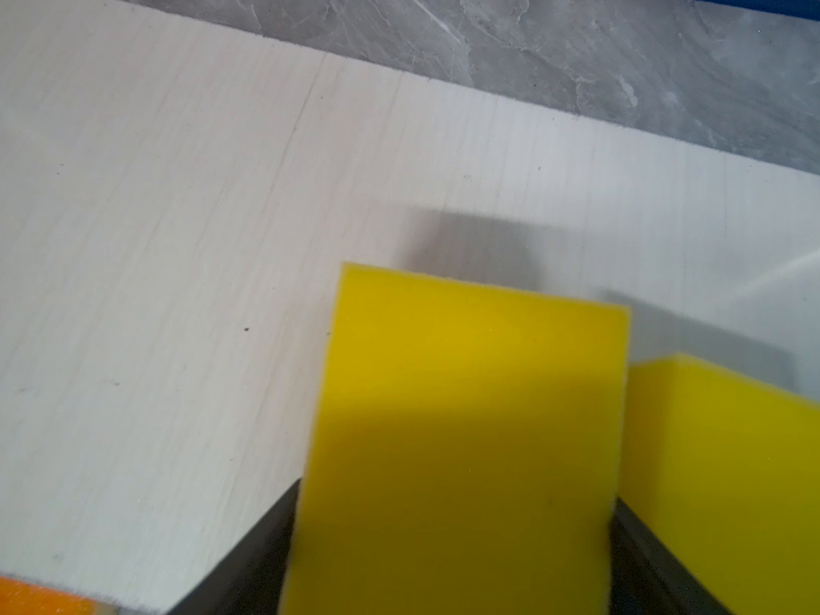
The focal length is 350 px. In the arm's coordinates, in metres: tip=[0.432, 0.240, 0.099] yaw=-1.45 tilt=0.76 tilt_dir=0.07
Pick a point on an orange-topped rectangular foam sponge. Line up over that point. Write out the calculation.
Orange-topped rectangular foam sponge: at (456, 500)
Where the gripper would land: (450, 494)
Error right in the image ≈ 0.001 m
Error up in the image ≈ 0.003 m
Image right, in the arm's axes = (cos(yaw), sin(yaw)) = (cos(-1.45), sin(-1.45)) = (0.121, -0.993)
Image up, in the arm's axes = (-sin(yaw), cos(yaw)) = (0.993, 0.121)
Move = error right * image right + error up * image up = 0.001 * (0.121, -0.993) + 0.003 * (0.993, 0.121) = (0.003, -0.001) m
Target = tip + move = (0.432, 0.240) + (0.003, -0.001) = (0.435, 0.239) m
Distance to move = sqrt(0.003^2 + (-0.001)^2) = 0.003 m
Lined up already (within 0.02 m)? 0.003 < 0.02, so yes
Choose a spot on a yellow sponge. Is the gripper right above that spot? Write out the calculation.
Yellow sponge: at (767, 483)
Where the gripper would land: (450, 494)
Error right in the image ≈ 0.085 m
Error up in the image ≈ 0.002 m
Image right, in the arm's axes = (cos(yaw), sin(yaw)) = (cos(-1.45), sin(-1.45)) = (0.121, -0.993)
Image up, in the arm's axes = (-sin(yaw), cos(yaw)) = (0.993, 0.121)
Move = error right * image right + error up * image up = 0.085 * (0.121, -0.993) + 0.002 * (0.993, 0.121) = (0.012, -0.084) m
Target = tip + move = (0.432, 0.240) + (0.012, -0.084) = (0.444, 0.156) m
Distance to move = sqrt(0.012^2 + (-0.084)^2) = 0.085 m
Lined up (within 0.02 m)? 0.085 >= 0.02, so no
